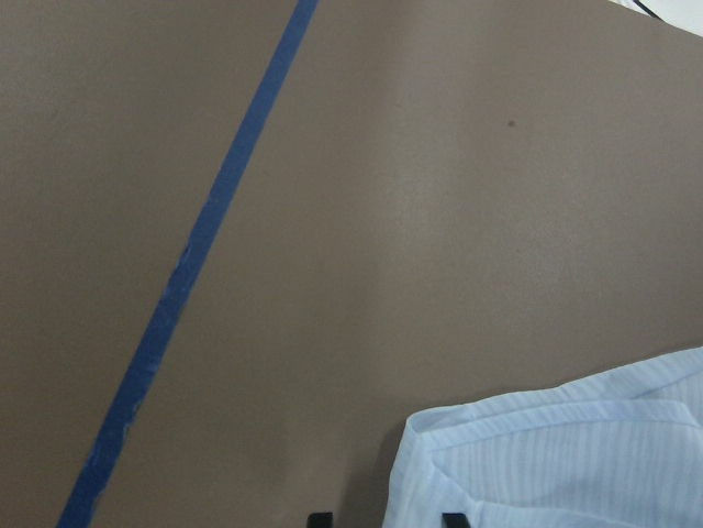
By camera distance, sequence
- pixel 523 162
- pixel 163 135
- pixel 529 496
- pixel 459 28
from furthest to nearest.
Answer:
pixel 459 28 → pixel 523 162 → pixel 163 135 → pixel 529 496

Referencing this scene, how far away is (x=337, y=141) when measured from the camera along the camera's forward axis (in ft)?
0.80

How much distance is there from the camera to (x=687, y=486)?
0.698ft

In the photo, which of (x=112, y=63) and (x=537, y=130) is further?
(x=537, y=130)

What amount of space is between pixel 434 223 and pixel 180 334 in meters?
0.12

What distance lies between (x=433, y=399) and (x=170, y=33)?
0.21 metres

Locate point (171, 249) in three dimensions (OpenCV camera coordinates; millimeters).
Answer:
(-74, -7, 211)

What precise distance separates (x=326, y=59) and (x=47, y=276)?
163mm

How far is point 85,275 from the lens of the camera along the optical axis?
0.20 meters

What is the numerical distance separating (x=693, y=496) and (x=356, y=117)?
223 mm

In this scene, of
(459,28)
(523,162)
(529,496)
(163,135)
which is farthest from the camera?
(459,28)

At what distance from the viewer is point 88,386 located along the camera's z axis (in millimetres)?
188

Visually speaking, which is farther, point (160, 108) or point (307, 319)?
point (160, 108)

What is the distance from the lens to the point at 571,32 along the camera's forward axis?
29.7 cm

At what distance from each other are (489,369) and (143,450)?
139 mm

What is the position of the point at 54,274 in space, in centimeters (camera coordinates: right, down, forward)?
(-11.6, 0.3, 20.0)

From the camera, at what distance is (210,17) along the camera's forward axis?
0.26 metres

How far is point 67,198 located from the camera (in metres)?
0.21

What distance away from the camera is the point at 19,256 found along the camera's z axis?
199 millimetres

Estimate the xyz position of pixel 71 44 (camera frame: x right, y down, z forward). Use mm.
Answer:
(-130, -103, 236)

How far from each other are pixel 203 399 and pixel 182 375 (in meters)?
0.01

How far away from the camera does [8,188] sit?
208 mm

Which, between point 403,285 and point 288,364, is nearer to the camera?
point 288,364
